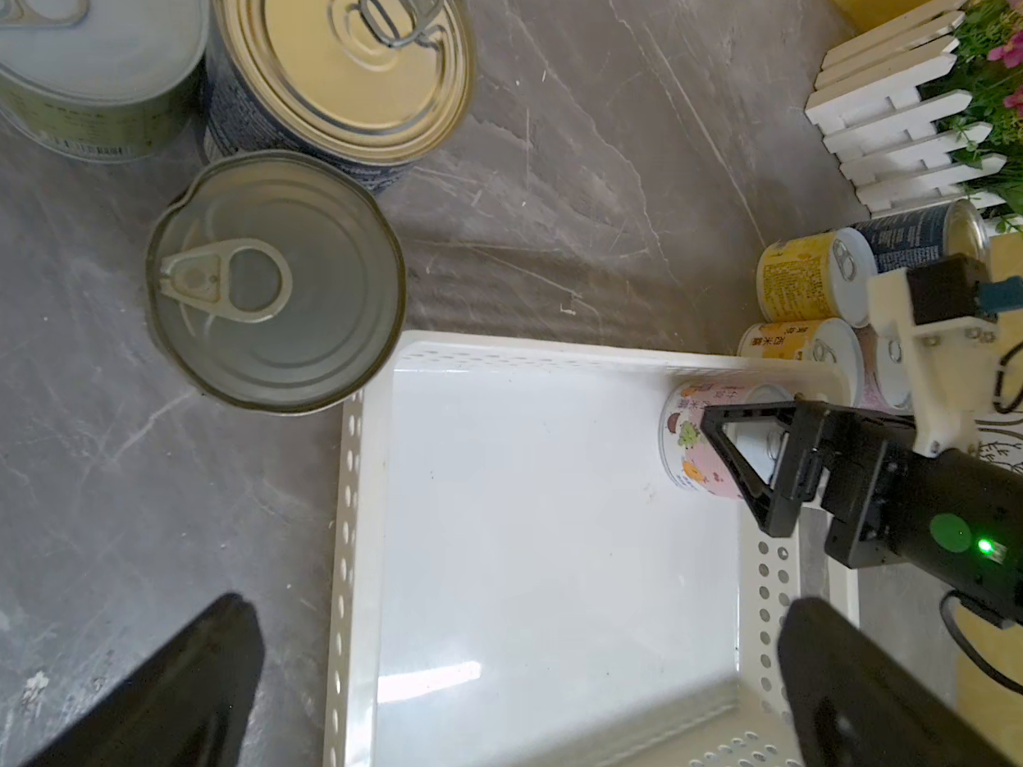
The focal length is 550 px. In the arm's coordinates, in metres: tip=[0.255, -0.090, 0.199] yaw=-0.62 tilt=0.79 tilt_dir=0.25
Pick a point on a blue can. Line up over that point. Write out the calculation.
Blue can: at (342, 27)
Going straight down, the gripper lands at: (282, 470)
Gap right in the picture ≈ -0.009 m (measured in the arm's xy plane; from this camera angle, the point appears right of the landing spot)
Gap up in the picture ≈ 0.146 m
Picture right, in the arm's axes = (cos(yaw), sin(yaw)) = (cos(-0.62), sin(-0.62)) = (0.814, -0.581)
Picture up, in the arm's axes = (-sin(yaw), cos(yaw)) = (0.581, 0.814)
Move = gap right × picture right + gap up × picture up = -0.009 × (0.814, -0.581) + 0.146 × (0.581, 0.814) = (0.077, 0.124) m
Target = tip + move = (0.255, -0.090) + (0.077, 0.124) = (0.332, 0.034) m
Length of the move = √(0.077² + 0.124²) = 0.146 m
Already lined up (within 0.02 m)? 0.146 ≥ 0.02, so no
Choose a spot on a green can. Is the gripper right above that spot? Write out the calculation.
Green can: at (60, 1)
Going straight down, the gripper lands at: (282, 470)
Gap right in the picture ≈ -0.086 m
Gap up in the picture ≈ 0.153 m
Picture right, in the arm's axes = (cos(yaw), sin(yaw)) = (cos(-0.62), sin(-0.62)) = (0.814, -0.581)
Picture up, in the arm's axes = (-sin(yaw), cos(yaw)) = (0.581, 0.814)
Move = gap right × picture right + gap up × picture up = -0.086 × (0.814, -0.581) + 0.153 × (0.581, 0.814) = (0.019, 0.175) m
Target = tip + move = (0.255, -0.090) + (0.019, 0.175) = (0.274, 0.085) m
Length of the move = √(0.019² + 0.175²) = 0.176 m
Lined up (within 0.02 m)? 0.176 ≥ 0.02, so no
